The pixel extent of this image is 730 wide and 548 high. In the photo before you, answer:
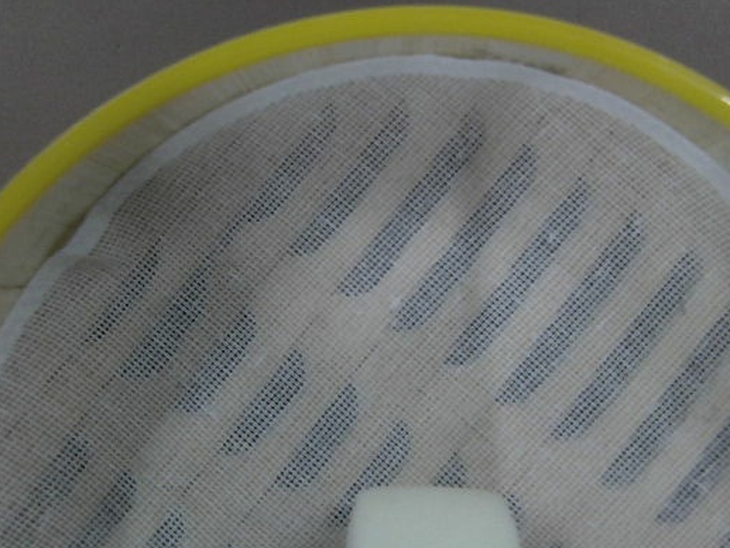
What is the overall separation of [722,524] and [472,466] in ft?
0.218

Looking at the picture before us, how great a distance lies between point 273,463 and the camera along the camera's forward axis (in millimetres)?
174

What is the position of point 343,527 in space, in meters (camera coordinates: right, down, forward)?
(-0.006, 0.067, 0.173)

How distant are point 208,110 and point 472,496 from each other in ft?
0.369

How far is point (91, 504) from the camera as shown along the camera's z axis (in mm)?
168

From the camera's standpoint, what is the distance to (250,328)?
0.578 feet

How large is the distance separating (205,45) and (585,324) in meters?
0.135

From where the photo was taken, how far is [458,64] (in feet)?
0.566

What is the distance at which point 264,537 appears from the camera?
17.1 centimetres

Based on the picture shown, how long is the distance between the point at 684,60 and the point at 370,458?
0.145 m

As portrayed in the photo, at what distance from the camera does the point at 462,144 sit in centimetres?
17.5

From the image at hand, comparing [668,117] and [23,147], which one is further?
[23,147]

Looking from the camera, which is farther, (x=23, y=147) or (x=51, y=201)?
(x=23, y=147)

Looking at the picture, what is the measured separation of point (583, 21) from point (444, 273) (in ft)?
0.282

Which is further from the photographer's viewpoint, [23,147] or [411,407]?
[23,147]

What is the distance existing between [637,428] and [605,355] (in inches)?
0.82

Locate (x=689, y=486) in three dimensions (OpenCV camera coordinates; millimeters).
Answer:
(85, 56, 170)

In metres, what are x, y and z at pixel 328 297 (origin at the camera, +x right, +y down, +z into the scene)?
(-0.010, 0.006, 0.176)

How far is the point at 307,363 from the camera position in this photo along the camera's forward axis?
17.5cm

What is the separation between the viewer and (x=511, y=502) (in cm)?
16.9

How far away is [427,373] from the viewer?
17.4 centimetres
